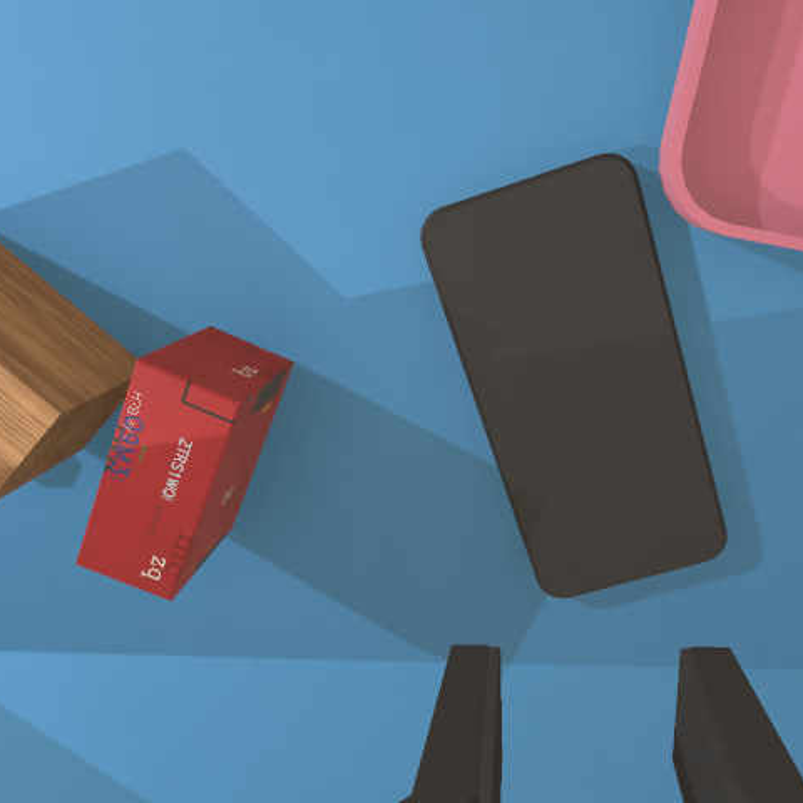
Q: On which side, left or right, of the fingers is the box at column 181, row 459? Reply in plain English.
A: It's left for the box at column 181, row 459.
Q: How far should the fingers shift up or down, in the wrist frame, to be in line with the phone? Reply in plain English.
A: 1.6 centimetres up relative to the gripper axis.
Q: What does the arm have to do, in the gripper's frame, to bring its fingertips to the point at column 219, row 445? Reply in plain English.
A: It needs 10.3 centimetres to the left, 0.4 centimetres up and 10.2 centimetres forward.
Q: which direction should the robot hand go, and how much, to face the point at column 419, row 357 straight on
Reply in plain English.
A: Shift 4.9 centimetres to the left and 2.0 centimetres up.
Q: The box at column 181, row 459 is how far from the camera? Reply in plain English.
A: Maybe 21.3 centimetres.
